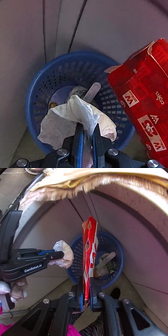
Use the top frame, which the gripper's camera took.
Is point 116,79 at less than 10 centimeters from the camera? no
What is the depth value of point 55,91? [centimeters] 44.4
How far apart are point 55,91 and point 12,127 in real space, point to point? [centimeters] 19.1
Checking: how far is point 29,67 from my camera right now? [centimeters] 26.5
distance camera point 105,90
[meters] 0.400
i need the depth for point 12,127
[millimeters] 341
